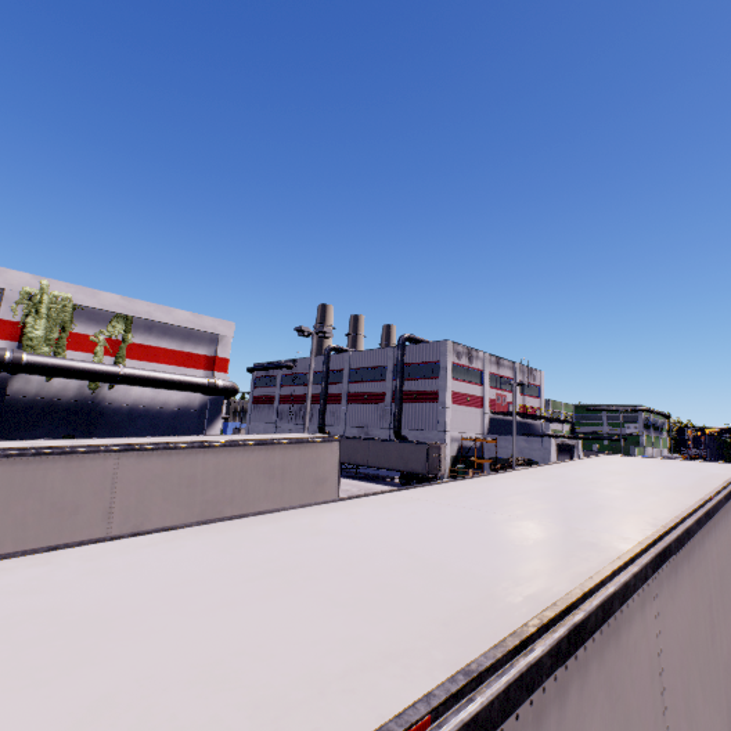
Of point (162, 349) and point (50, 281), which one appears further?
point (162, 349)

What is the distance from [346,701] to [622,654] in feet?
6.69

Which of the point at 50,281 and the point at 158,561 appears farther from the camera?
the point at 50,281

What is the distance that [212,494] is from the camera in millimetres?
13458

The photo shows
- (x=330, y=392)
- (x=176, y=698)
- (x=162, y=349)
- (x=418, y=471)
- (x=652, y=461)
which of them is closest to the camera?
(x=176, y=698)

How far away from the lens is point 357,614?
2085 millimetres

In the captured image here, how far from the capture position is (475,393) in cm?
5285

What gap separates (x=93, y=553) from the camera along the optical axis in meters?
2.92

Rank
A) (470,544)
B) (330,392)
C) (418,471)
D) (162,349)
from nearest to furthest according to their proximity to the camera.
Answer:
(470,544) < (162,349) < (418,471) < (330,392)

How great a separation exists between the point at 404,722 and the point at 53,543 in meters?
12.3

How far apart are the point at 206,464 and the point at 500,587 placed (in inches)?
486

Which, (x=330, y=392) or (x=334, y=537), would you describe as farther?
(x=330, y=392)

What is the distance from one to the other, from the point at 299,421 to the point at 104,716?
2599 inches

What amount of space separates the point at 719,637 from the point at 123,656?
577 cm

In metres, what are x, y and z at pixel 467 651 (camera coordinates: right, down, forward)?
(0.40, 1.10, 1.77)

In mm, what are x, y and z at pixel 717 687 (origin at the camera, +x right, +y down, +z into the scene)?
(3455, 3148, 4451)

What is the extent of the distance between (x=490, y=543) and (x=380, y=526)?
888mm

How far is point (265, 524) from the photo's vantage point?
3.70 m

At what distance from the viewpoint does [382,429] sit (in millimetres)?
54397

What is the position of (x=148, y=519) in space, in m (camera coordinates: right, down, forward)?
(-5.75, 4.10, 12.20)

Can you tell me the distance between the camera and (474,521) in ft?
12.7

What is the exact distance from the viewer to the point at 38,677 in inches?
62.8

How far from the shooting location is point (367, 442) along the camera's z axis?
45.2 metres
